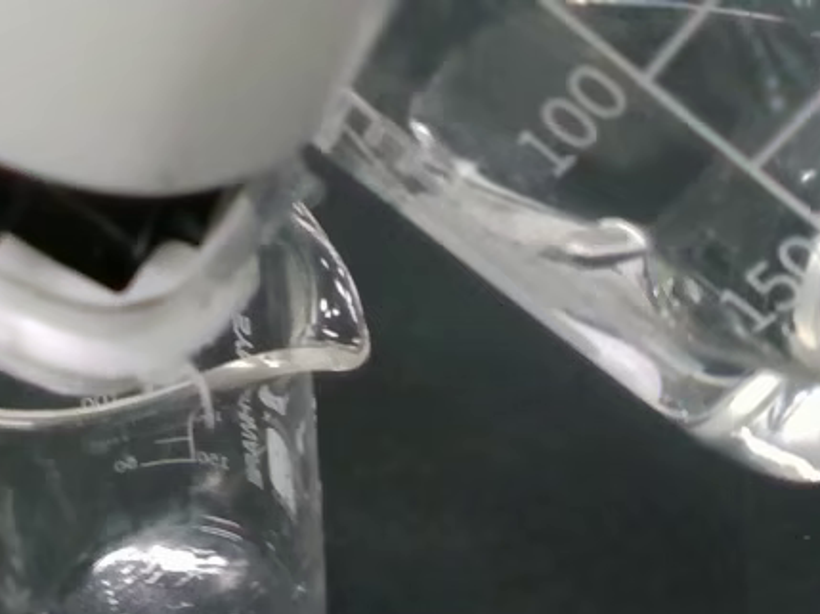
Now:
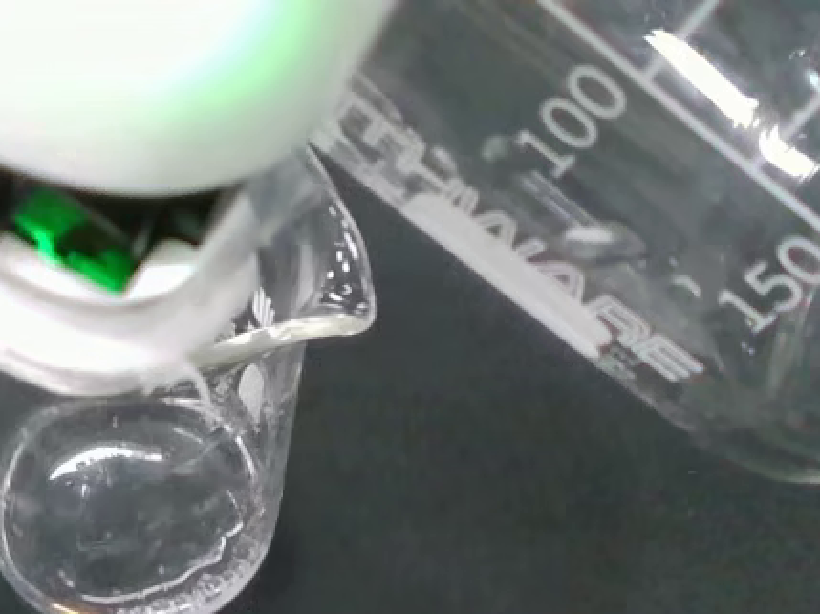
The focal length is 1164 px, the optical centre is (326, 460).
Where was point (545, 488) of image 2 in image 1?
[633, 564]
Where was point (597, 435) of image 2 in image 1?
[690, 501]
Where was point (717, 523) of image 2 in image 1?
out of view
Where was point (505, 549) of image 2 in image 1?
out of view
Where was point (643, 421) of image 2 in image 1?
[743, 483]
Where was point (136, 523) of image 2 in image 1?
out of view
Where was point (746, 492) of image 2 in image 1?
out of view
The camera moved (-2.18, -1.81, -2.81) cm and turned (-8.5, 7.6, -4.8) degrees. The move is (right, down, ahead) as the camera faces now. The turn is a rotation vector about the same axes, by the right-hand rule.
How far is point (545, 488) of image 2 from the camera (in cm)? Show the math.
In image 1: (633, 564)
Lens distortion: small
Corrected for the turn = (633, 564) rotated by (8.5, -7.6, 4.8) degrees = (469, 409)
Parallax in y = 409 - 488 = -79 px
Pixels from centre = 409 - 460 = -51 px
Depth = (focal length * move down - pixels from centre * move ahead) / parallax = (1164 * (-1.81) - (-51) * (-2.81)) / (-79) = (-2106.84 - 143.31) / (-79) = -2250.15 / (-79) = 28.5 cm
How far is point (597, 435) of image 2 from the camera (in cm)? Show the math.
In image 1: (690, 501)
Lens distortion: small
Corrected for the turn = (690, 501) rotated by (8.5, -7.6, 4.8) degrees = (530, 352)
Parallax in y = 352 - 435 = -83 px
Pixels from centre = 352 - 460 = -108 px
Depth = (focal length * move down - pixels from centre * move ahead) / parallax = (1164 * (-1.81) - (-108) * (-2.81)) / (-83) = (-2106.84 - 303.48) / (-83) = -2410.32 / (-83) = 29.0 cm
